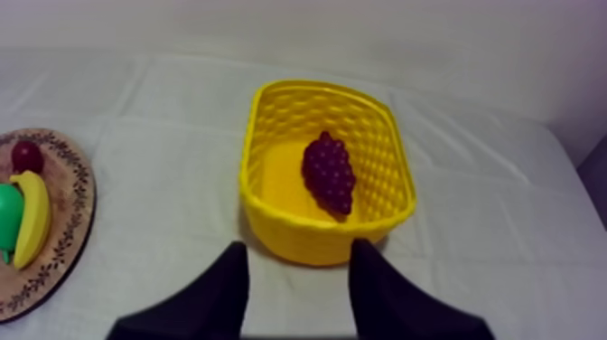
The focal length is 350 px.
Along the camera's viewing axis, the yellow lattice-walled basket is 17 in out.
Measured across, the yellow lattice-walled basket comes to 7 in.
